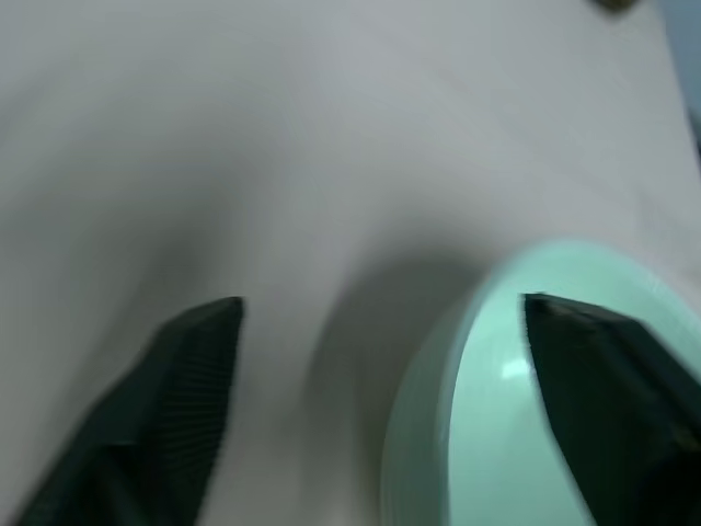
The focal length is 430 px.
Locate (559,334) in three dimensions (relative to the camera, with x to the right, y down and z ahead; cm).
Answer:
(4.1, 1.4, 8.2)

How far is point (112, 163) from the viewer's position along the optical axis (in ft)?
0.442

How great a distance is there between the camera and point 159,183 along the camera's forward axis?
0.458 feet

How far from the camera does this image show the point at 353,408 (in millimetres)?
139

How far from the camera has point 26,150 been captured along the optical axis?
0.407ft

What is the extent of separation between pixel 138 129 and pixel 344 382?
0.356 feet

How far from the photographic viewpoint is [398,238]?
18.2 centimetres

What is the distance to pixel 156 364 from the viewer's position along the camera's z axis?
2.65 inches

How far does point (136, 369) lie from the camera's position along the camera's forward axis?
6.7cm

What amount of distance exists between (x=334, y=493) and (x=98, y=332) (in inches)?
3.13

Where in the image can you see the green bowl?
(495, 411)

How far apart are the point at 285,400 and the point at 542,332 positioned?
0.245 feet

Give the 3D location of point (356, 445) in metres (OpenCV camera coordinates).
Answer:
(0.004, 0.057, 0.134)

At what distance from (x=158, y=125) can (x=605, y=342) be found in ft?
0.477

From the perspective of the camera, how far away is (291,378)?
132mm

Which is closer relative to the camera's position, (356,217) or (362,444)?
(362,444)

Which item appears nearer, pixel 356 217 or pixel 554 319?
pixel 554 319
